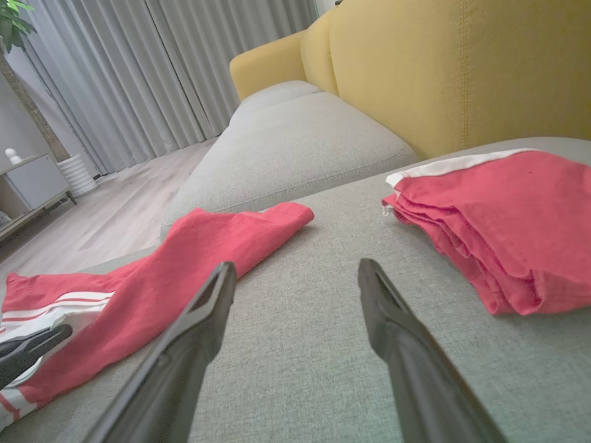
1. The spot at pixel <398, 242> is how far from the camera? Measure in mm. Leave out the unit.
260
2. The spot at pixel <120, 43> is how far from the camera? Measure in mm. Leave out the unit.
3134
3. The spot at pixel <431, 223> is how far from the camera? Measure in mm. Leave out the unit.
207
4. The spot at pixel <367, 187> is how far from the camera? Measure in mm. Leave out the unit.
383
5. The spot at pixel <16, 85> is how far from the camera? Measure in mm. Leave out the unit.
2620
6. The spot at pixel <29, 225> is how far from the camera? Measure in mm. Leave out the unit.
2582
